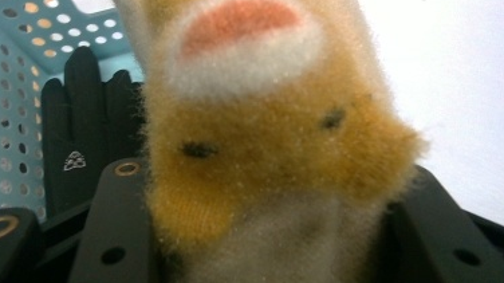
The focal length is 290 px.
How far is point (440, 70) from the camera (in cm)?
26.0
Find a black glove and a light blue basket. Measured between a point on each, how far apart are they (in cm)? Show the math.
Black glove: at (93, 120), depth ≈ 21.2 cm
Light blue basket: at (26, 26), depth ≈ 22.0 cm
Gap in the image plane ≈ 9.1 cm
Depth gap = 22.0 − 21.2 = 0.8 cm
Straight-line distance = √(gap in the image plane² + depth gap²) = √(9.1² + 0.8²) = 9.1 cm
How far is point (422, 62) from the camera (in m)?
0.263
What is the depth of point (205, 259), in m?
0.063
